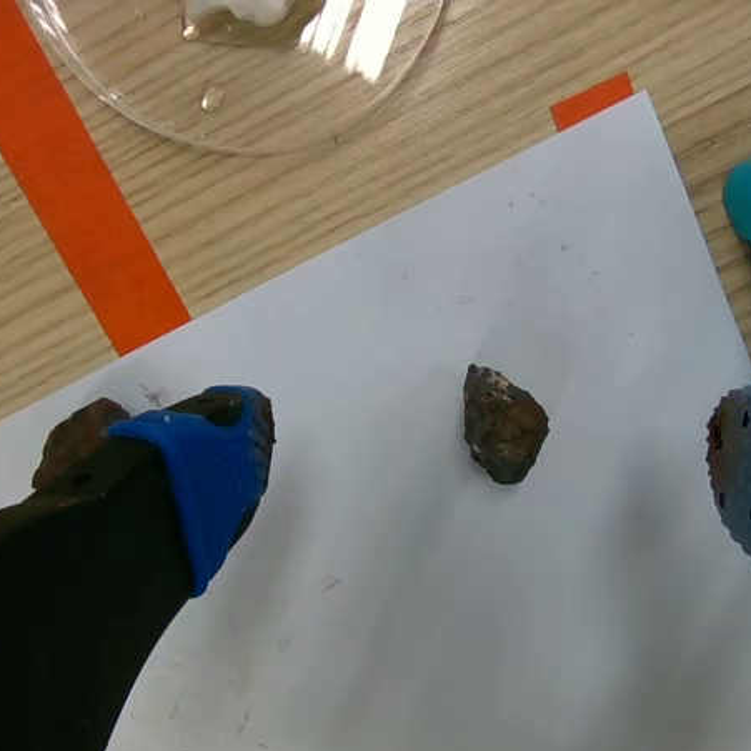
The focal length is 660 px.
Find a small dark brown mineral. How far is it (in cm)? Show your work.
Location: (507, 425)
Edge pixels: (465, 405), (536, 454)
Size in pixels = sqrt((536 - 465)**2 + (454 - 405)**2) = 86 px
True size ~ 1.9 cm
Distance = focal length * true size / size in pixels = 660 * 1.9 / 86 = 14.6 cm
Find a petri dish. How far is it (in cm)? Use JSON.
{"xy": [218, 82], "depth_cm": 14.4}
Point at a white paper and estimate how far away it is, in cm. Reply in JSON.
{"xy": [418, 628], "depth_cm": 17.2}
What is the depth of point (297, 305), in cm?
15.5
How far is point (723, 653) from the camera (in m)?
0.177
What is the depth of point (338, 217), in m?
0.152
